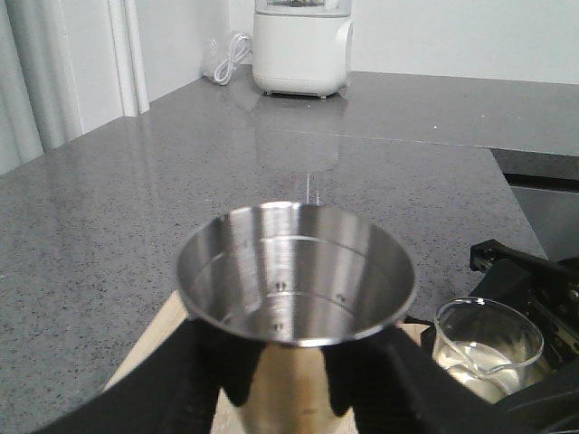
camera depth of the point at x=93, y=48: 708 mm.
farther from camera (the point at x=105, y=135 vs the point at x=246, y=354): The point at x=105, y=135.
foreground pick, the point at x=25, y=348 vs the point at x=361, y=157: The point at x=25, y=348.
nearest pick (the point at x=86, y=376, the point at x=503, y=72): The point at x=86, y=376.
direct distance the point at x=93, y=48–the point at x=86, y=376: 577 mm.
